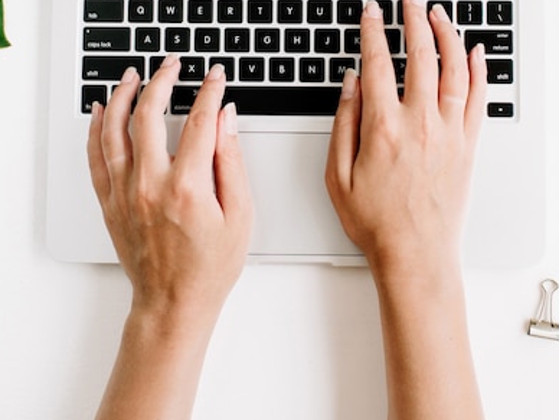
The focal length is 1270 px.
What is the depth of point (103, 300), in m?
0.827
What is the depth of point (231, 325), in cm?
82.2
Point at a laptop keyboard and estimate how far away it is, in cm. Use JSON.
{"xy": [280, 19], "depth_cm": 81.4}
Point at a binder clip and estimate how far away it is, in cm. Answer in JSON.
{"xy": [545, 315], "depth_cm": 81.8}
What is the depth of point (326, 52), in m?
0.813
